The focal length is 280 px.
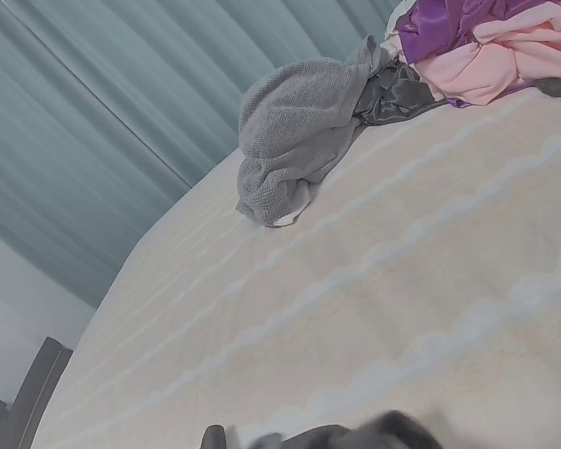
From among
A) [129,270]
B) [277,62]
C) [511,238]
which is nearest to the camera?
[511,238]

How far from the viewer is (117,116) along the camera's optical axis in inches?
57.51

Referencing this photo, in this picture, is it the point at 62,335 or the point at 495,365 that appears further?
the point at 62,335

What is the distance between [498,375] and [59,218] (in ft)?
7.805

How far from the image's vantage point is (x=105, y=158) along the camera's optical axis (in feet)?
5.175

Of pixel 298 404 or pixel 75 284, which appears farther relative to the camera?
pixel 75 284

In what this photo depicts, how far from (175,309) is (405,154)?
32.4 cm

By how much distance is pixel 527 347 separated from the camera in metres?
0.075

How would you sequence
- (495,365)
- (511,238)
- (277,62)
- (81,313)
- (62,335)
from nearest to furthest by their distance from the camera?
(495,365) < (511,238) < (277,62) < (62,335) < (81,313)

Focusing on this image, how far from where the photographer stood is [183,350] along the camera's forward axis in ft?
0.849

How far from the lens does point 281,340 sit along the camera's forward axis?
0.174 metres

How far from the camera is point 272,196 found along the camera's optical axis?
285mm

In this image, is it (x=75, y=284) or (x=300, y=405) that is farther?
(x=75, y=284)

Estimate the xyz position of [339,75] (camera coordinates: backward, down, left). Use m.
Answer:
(-0.341, -0.190, -0.069)

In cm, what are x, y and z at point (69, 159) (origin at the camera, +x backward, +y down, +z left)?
(-157.0, -45.9, 130.2)

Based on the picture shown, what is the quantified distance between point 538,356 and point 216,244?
0.393m

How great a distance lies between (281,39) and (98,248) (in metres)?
1.775

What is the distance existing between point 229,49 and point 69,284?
2.168 meters

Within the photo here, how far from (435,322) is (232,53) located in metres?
1.503

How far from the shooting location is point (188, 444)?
15.8cm

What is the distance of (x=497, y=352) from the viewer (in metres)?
0.082

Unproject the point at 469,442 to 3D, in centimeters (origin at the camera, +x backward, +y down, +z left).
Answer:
(-6.5, 7.4, -6.6)

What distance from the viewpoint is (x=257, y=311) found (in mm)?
218
